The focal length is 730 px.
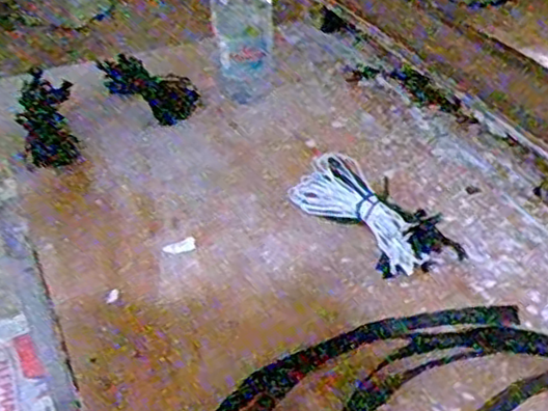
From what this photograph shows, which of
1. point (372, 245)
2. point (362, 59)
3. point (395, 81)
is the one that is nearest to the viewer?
point (372, 245)

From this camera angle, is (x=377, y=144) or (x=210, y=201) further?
(x=377, y=144)

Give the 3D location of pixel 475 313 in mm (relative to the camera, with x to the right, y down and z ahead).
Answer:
(156, 84, 561)

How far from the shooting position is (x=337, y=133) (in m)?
0.797

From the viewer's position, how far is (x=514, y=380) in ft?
1.726

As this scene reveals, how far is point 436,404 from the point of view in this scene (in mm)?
512

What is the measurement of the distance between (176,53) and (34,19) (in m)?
0.156

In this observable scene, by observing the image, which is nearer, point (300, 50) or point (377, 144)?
point (377, 144)

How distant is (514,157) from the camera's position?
29.03 inches

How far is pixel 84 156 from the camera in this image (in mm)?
772

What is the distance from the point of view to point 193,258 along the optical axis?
0.646 m

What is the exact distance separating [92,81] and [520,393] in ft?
1.893

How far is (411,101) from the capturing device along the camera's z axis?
2.756ft

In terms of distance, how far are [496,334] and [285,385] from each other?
0.167m

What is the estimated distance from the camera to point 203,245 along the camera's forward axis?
65.9 centimetres

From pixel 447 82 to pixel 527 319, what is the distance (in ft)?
1.114

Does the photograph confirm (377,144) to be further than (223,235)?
Yes

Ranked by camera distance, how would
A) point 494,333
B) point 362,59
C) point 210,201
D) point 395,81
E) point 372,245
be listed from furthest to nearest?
point 362,59, point 395,81, point 210,201, point 372,245, point 494,333

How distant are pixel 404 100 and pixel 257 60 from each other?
17.9 centimetres

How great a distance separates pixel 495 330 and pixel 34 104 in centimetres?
51.3

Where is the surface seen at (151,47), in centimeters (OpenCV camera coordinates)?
(-13.8, -17.8, 83.0)

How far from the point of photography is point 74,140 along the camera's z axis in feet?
2.548

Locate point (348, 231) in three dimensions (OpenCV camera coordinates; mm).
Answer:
(65, 23, 638)
